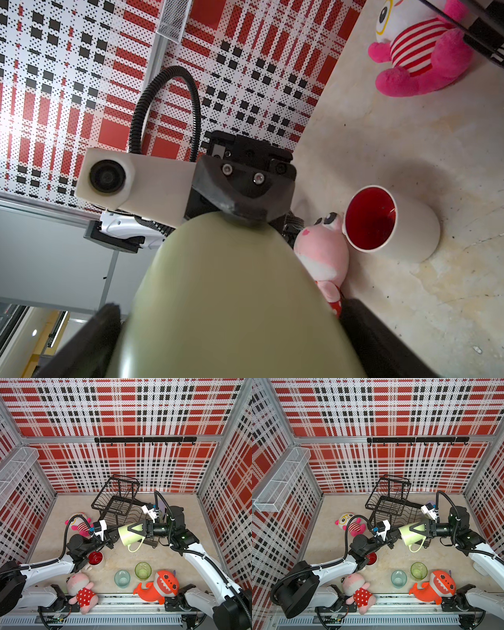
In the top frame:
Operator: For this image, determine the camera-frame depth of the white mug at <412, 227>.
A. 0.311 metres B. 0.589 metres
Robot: A. 0.311 metres
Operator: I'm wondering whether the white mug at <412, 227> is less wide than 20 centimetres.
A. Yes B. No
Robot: A. Yes
